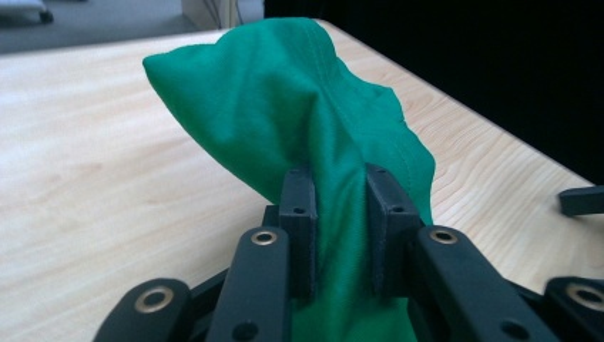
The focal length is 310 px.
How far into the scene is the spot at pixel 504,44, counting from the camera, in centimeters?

87 centimeters.

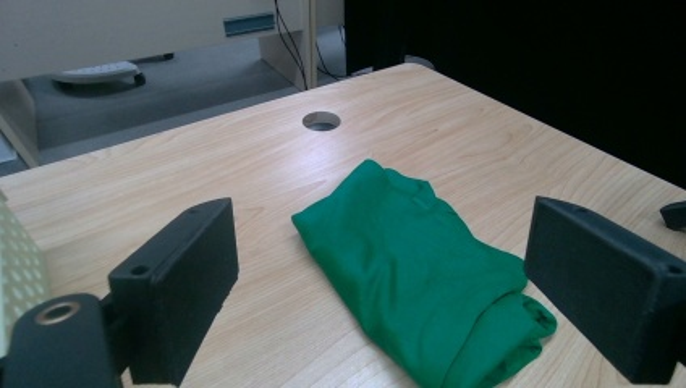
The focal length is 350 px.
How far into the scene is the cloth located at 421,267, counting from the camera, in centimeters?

27 centimeters.

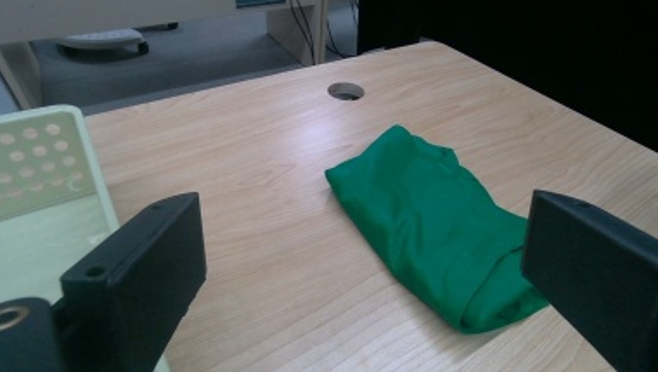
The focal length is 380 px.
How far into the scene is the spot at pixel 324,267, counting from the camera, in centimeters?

29 centimeters.

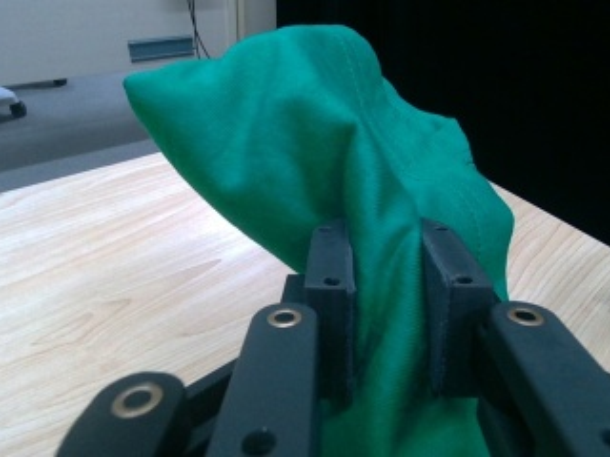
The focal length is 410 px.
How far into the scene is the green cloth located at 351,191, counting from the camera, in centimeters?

10 centimeters.

